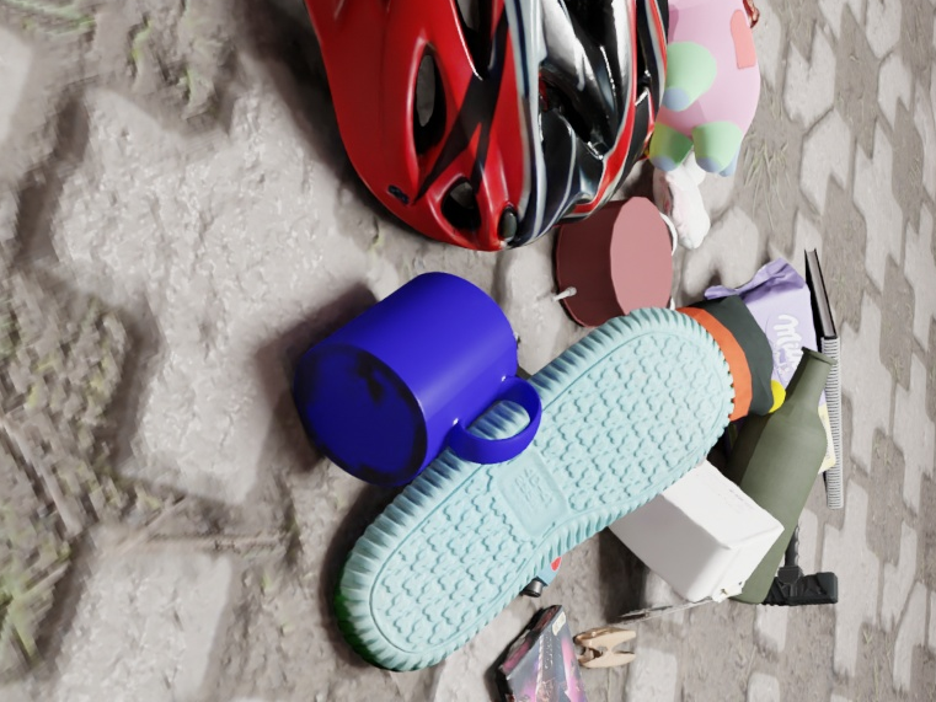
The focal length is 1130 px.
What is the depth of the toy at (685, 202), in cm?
90.1
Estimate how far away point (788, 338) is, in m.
0.95
